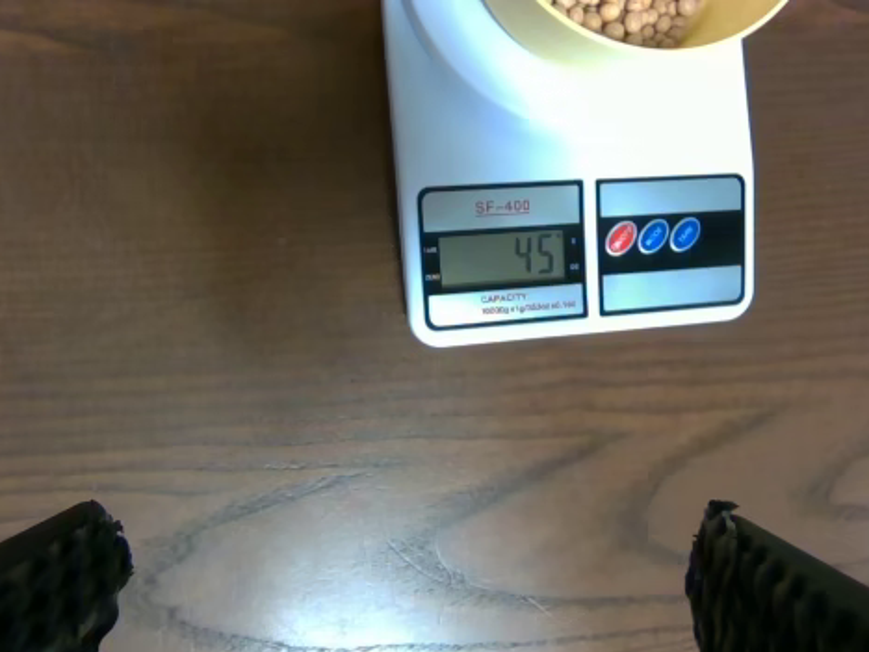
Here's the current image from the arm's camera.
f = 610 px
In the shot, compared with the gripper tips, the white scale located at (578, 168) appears higher.
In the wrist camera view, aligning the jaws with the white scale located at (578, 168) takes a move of 6.6 cm right and 2.6 cm up.
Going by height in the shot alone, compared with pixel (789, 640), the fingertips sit higher.
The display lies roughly 16.3 cm from the fingertips.
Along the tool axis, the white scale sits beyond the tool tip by 17.5 cm.
